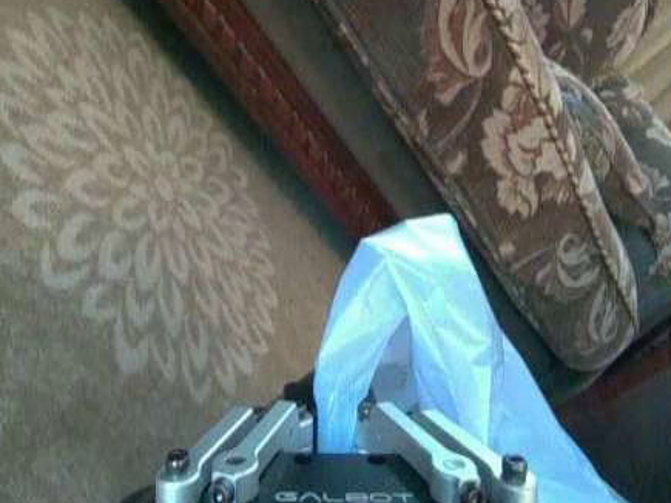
The real-world distance between the spot at pixel (88, 141) and the spot at pixel (571, 335) is approximately 930 mm.
Taking depth into account, the spot at pixel (236, 306) and the spot at pixel (258, 326) are 44 mm apart.
The estimated depth of the spot at pixel (88, 141) from the camera is 566 mm.
The spot at pixel (571, 335) has a depth from the camera of 1048 mm.
Comparing the spot at pixel (258, 326) with the spot at pixel (563, 297), the object at greater depth is the spot at pixel (563, 297).
Comparing the spot at pixel (284, 0) with the spot at pixel (651, 227), the nearer to the camera is the spot at pixel (284, 0).
From where the picture was taken, the spot at pixel (236, 306) is about 692 mm away.
The 3D distance between the spot at pixel (651, 227) and the spot at pixel (284, 0) comes to 961 mm.
